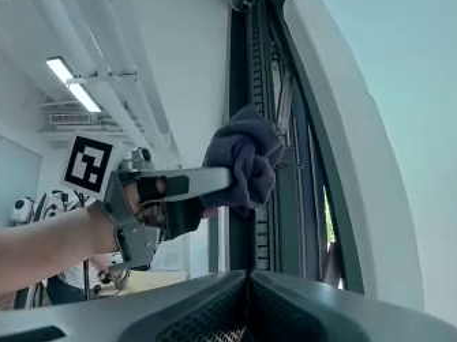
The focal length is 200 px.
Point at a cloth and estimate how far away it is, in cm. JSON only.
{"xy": [246, 147], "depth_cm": 21.9}
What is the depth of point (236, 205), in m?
0.225
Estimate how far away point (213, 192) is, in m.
0.227
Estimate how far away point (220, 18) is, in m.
0.442
